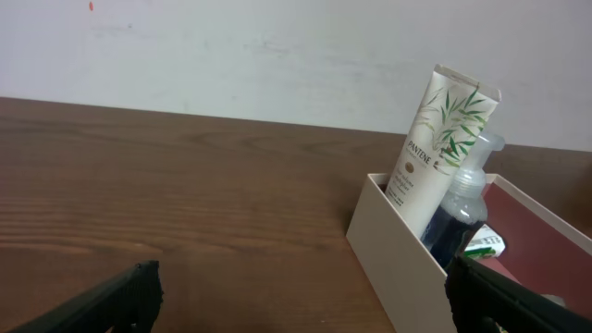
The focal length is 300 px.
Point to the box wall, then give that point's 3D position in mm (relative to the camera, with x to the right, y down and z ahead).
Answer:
[398, 250], at (88, 74, 265)

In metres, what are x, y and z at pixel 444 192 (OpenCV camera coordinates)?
(0.127, 0.022, 0.260)

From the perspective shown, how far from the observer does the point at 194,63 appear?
1.746 feet

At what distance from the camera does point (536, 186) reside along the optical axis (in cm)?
57.9

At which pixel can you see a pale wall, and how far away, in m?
(232, 46), 0.528 m

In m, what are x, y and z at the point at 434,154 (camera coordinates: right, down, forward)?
(0.113, -0.011, 0.249)

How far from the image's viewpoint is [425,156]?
25.7cm

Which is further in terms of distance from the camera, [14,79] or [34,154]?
[14,79]

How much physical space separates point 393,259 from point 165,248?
0.738 ft

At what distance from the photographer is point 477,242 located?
0.35m

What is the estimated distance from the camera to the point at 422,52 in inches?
23.39

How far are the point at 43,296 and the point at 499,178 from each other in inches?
18.99

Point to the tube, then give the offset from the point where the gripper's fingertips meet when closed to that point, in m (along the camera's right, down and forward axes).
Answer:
(435, 149), offset (0.114, -0.048, 0.153)

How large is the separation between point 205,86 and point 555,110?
32.60 inches

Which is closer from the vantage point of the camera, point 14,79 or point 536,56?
point 14,79

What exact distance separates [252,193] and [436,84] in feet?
0.85

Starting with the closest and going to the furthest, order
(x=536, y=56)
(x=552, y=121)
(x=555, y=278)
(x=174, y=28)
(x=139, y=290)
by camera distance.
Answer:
(x=139, y=290) → (x=555, y=278) → (x=174, y=28) → (x=536, y=56) → (x=552, y=121)

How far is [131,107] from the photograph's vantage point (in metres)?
0.56

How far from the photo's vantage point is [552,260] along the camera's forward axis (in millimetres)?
314

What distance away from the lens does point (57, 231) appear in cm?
29.9
